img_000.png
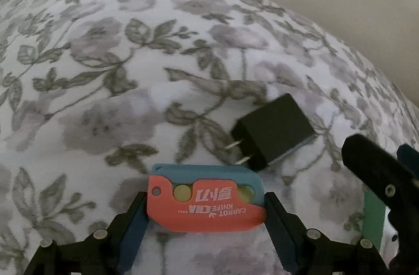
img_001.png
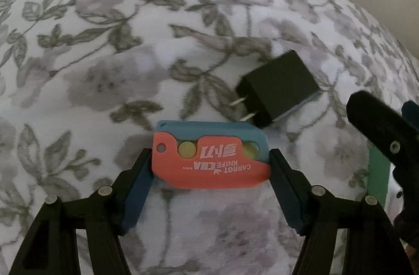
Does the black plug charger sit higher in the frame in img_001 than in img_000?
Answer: Yes.
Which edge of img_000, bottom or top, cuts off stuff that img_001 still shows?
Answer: Bottom.
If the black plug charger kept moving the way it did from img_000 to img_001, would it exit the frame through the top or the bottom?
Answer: The top.
